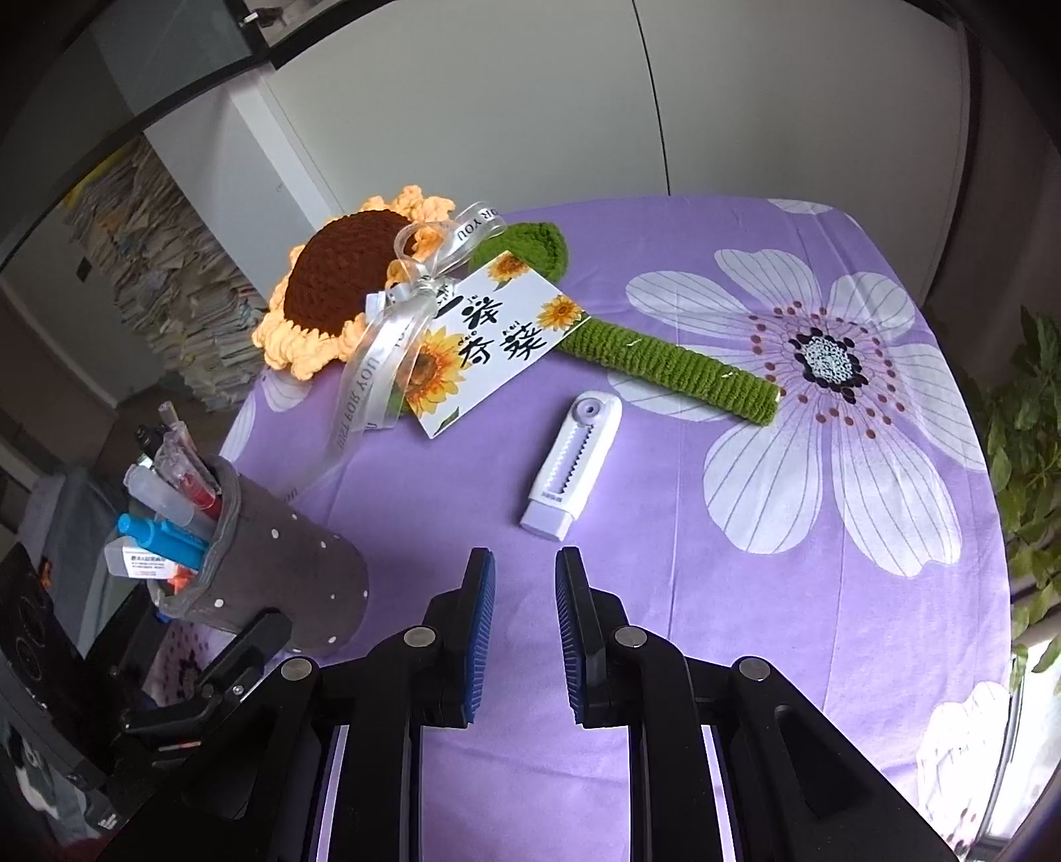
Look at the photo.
**Question:** If the photo were rotated 90 degrees clockwise, would the white correction-tape roller appear below or above the crocheted sunflower?
**Answer:** Below.

**Question:** Suppose a detector swapped the horizontal pixel positions of the crocheted sunflower and the white correction-tape roller, with x growing rightward. Would the x-value it gives the crocheted sunflower be too large or too small?
**Answer:** Too large.

**Question:** Is the sign of range_to(the crocheted sunflower) minus range_to(the white correction-tape roller) negative or positive?
**Answer:** Positive.

**Question:** If the rule is 'grab the crocheted sunflower unless it is closer to the camera than the white correction-tape roller', should the crocheted sunflower be grabbed?
**Answer:** Yes.

